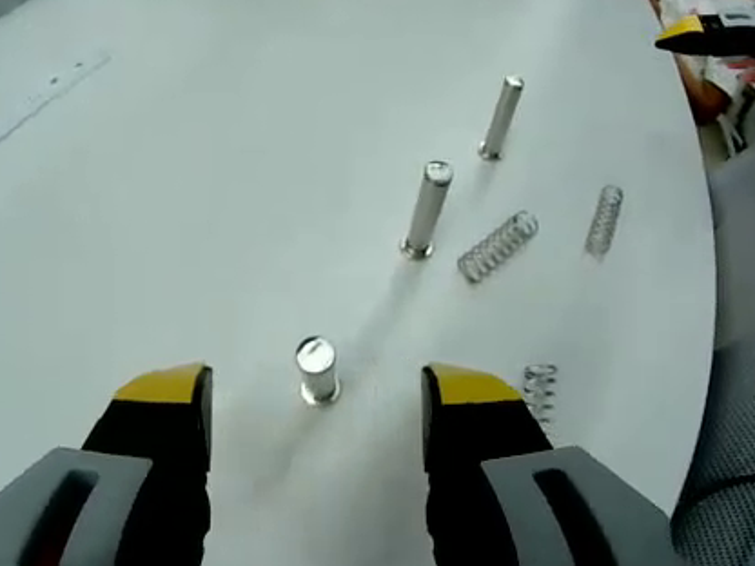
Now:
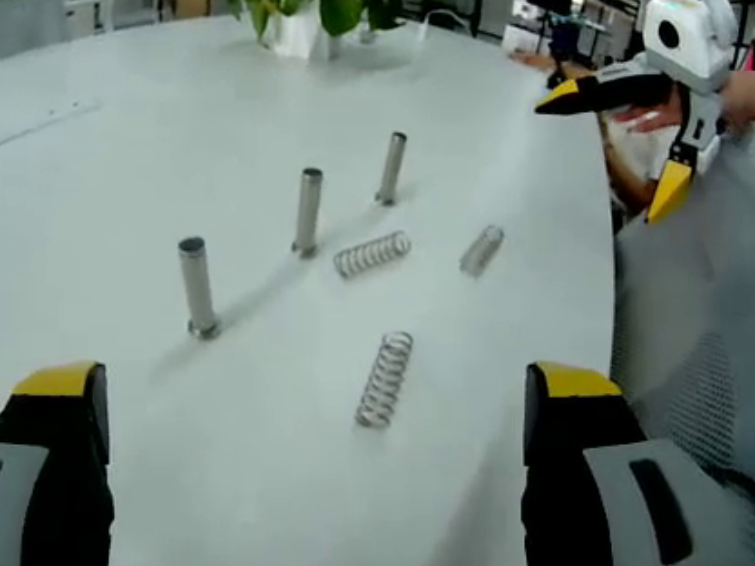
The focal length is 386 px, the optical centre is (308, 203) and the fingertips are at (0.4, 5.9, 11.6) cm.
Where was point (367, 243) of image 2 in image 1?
[491, 235]
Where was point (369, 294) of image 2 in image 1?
[499, 299]
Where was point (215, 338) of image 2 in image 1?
[336, 402]
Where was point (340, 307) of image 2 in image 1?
[472, 324]
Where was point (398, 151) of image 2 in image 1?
[509, 105]
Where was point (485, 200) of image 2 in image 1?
[591, 140]
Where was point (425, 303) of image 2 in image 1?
[560, 308]
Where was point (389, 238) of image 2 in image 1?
[511, 222]
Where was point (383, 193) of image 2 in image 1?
[489, 147]
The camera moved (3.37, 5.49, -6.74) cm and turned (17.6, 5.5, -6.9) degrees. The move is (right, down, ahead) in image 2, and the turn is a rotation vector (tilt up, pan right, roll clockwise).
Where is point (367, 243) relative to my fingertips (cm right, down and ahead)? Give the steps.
Same point in image 1: (491, 235)
Lens distortion: large, but it has little effect on this depth
With the camera's turn undone = (491, 235) rotated by (-17.6, -5.5, 6.9) degrees = (448, 379)
Parallax in y = 379 - 243 = 136 px
Pixels from centre = 379 - 203 = 176 px
Depth = (focal length * move down - pixels from centre * move ahead) / parallax = (386 * 5.49 - 176 * (-6.74)) / 136 = (2119.14 - (-1186.24)) / 136 = 3305.38 / 136 = 24.3 cm
Right of the camera = (x - centre x) * depth / focal length = (367 - 308) * 24.3 / 386 = 3.7 cm
Down from the camera = (y - centre y) * depth / focal length = (243 - 203) * 24.3 / 386 = 2.5 cm
From the fingertips = (right, down, depth) - fingertips = (3.7, 2.5, 24.3) - (0.4, 5.9, 11.6) = (3.3, -3.4, 12.7) cm
Between the fingers? no
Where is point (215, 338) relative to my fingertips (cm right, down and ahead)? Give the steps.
Same point in image 1: (336, 402)
Lens distortion: large, but it has little effect on this depth
With the camera's turn undone = (336, 402) rotated by (-17.6, -5.5, 6.9) degrees = (262, 587)
Parallax in y = 587 - 338 = 249 px
Pixels from centre = 587 - 203 = 384 px
Depth = (focal length * move down - pixels from centre * move ahead) / parallax = (386 * 5.49 - 384 * (-6.74)) / 249 = (2119.14 - (-2588.16)) / 249 = 4707.3 / 249 = 18.9 cm
Right of the camera ~ -4.9 cm
Down from the camera ~ 7.1 cm
From the fingertips = (right, down, depth) - fingertips = (-4.9, 7.1, 18.9) - (0.4, 5.9, 11.6) = (-5.3, 1.2, 7.3) cm
Between the fingers? no
